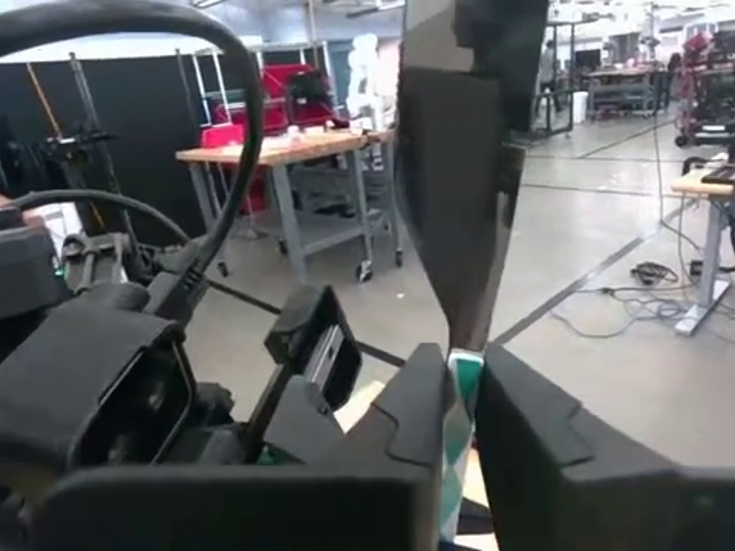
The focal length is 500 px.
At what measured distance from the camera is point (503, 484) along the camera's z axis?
75 millimetres

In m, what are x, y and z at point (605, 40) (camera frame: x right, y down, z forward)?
(2.511, -2.479, 5.021)

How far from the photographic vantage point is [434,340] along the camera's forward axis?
2.693 meters

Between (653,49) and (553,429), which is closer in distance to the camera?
(553,429)

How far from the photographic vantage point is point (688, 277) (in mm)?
2949

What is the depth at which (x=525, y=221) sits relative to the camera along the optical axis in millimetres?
4271

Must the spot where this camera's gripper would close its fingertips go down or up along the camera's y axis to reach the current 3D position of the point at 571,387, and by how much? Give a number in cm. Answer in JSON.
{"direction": "down", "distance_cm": 48.7}

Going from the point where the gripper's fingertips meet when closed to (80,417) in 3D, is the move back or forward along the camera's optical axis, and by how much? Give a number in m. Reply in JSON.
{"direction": "forward", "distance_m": 0.025}

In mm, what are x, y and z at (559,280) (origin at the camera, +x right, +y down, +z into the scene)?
(1265, 35, 3165)

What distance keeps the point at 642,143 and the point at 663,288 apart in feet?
10.274

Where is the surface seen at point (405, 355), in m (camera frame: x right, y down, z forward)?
(0.201, 0.419, 2.580)

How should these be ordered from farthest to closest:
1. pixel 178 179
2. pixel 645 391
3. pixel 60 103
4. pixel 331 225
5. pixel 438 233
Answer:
1. pixel 178 179
2. pixel 60 103
3. pixel 331 225
4. pixel 645 391
5. pixel 438 233

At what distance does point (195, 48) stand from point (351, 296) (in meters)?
2.922

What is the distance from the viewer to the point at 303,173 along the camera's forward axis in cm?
409.8

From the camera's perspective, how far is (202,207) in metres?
4.135

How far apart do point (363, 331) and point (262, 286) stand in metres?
1.102

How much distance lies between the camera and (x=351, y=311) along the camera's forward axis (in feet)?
10.312

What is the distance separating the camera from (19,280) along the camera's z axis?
0.181m

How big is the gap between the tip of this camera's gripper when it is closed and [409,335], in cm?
270.0

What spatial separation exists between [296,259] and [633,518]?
3180mm

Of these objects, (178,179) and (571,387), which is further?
(178,179)

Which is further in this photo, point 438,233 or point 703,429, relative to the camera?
point 703,429

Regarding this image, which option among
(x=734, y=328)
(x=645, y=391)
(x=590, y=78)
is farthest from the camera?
(x=590, y=78)

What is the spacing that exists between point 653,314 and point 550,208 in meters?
2.036

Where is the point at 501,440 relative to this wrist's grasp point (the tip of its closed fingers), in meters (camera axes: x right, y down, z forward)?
(0.001, 0.007, -0.031)

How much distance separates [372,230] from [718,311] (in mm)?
2331

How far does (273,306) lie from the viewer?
10.975 feet
